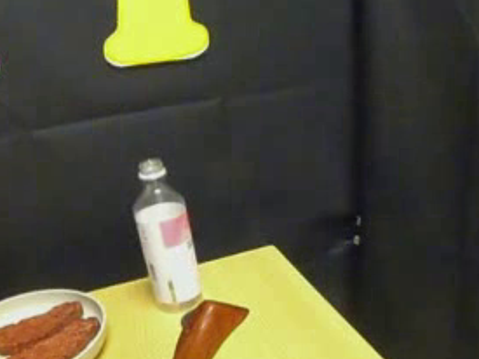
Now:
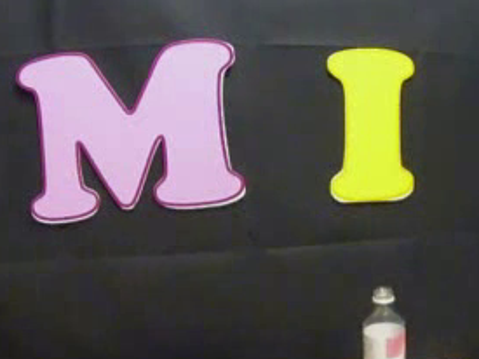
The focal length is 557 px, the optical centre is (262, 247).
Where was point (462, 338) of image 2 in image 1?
[290, 215]
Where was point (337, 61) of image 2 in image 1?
out of view
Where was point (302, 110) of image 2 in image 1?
out of view
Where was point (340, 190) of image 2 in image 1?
[116, 53]
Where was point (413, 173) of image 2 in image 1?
[207, 26]
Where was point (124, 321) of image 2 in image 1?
out of view
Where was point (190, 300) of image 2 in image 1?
out of view
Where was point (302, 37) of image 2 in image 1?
out of view
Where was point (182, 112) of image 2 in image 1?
out of view
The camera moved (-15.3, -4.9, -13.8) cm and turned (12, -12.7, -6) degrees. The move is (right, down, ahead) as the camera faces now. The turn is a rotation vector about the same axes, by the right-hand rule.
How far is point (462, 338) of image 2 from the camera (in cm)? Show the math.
Match in image 1: (290, 215)
Lens distortion: too large to triangulate
Depth ~ 109.5 cm
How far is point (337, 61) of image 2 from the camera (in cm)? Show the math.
Match in image 1: out of view, so can't triangulate
Depth ~ 93.9 cm
